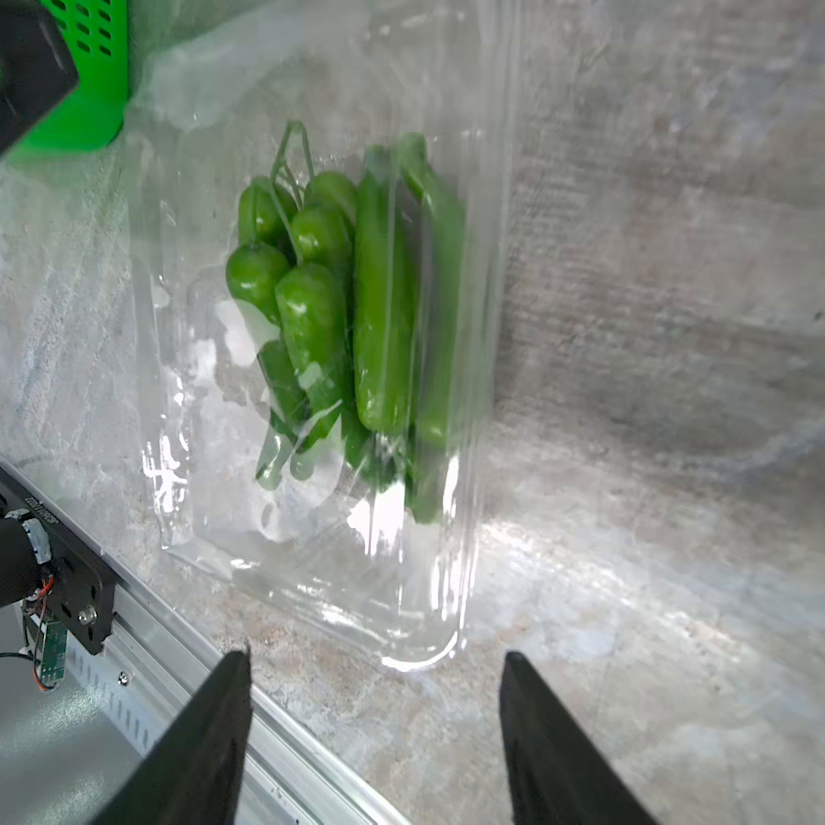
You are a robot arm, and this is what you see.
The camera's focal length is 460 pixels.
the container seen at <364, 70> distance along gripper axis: 0.163 m
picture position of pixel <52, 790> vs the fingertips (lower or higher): lower
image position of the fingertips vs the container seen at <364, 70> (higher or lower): lower
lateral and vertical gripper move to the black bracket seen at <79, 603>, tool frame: 0.232 m left and 0.189 m down
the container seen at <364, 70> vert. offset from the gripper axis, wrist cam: 0.120 m up
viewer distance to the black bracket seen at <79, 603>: 0.350 m
